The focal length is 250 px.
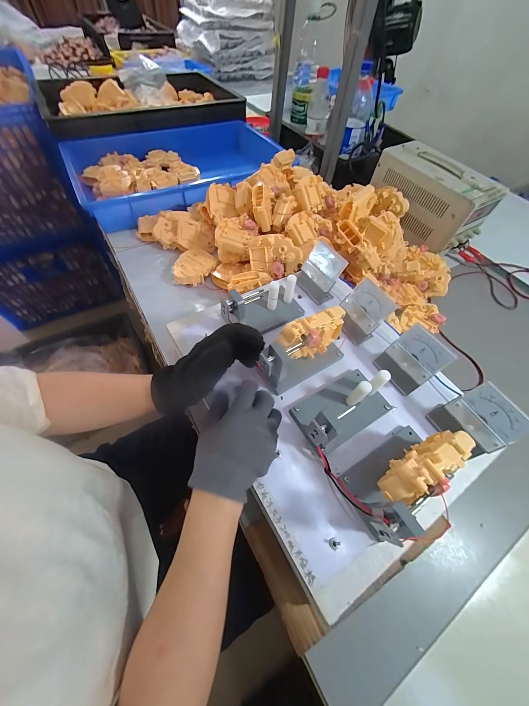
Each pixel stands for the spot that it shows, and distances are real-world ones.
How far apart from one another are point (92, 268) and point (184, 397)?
4.436ft

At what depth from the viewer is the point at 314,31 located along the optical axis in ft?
2.275

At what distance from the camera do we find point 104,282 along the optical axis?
1.380 m

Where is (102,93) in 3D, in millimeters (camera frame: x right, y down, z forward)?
(-531, -848, 832)

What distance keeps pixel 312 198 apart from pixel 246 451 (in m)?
0.509

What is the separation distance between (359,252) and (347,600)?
0.493m

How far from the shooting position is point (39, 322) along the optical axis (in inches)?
54.72

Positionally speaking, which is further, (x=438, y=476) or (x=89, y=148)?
(x=89, y=148)

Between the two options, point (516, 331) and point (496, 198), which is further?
point (516, 331)

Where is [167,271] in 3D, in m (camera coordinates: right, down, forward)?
(-0.214, -0.181, 0.563)

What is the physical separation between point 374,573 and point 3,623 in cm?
29.0

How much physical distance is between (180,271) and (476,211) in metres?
0.625

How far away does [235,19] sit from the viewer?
129.9cm

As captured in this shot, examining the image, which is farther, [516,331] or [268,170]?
[516,331]

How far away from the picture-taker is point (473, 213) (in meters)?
0.529

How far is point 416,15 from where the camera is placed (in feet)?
3.877

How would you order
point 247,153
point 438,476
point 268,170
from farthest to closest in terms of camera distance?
1. point 247,153
2. point 268,170
3. point 438,476

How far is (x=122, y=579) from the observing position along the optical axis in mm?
252

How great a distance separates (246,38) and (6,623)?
2.204 m

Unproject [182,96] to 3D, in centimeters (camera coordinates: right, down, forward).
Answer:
(-32.0, -99.7, 98.9)

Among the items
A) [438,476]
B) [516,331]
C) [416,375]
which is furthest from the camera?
[516,331]

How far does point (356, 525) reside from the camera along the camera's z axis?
0.271 m

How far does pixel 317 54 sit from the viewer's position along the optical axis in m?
0.742
